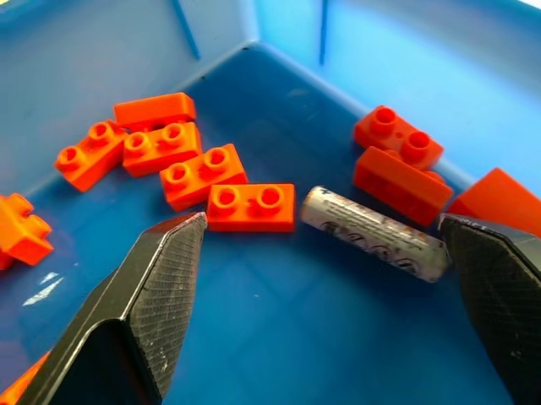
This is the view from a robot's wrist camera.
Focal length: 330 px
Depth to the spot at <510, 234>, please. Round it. 0.07 meters
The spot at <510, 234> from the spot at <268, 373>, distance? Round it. 0.08 meters
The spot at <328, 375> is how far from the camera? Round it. 0.10 meters
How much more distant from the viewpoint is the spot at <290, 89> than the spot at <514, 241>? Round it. 0.10 meters
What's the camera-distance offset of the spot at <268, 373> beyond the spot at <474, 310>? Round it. 0.03 meters
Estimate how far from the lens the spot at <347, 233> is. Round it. 0.12 meters
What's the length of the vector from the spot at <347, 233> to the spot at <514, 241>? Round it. 0.05 meters
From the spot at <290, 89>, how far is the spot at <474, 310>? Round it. 0.12 meters
